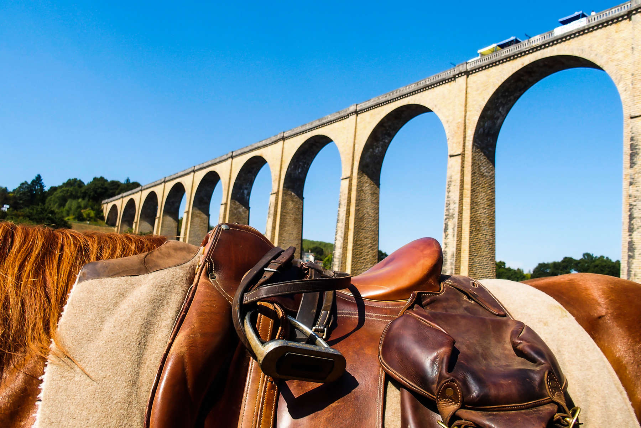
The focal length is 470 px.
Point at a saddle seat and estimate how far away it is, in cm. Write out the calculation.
Location: (403, 272)
Edge pixels: (347, 293), (442, 254)
Apparent size = sqrt((442 - 347)^2 + (293 - 254)^2) = 103 px
Actual size ≈ 17.0 cm
Depth = focal length * actual size / apparent size = 470 * 17.0 / 103 = 77.6 cm
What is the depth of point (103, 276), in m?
0.63
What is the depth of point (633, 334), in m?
0.82
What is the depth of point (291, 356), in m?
0.55
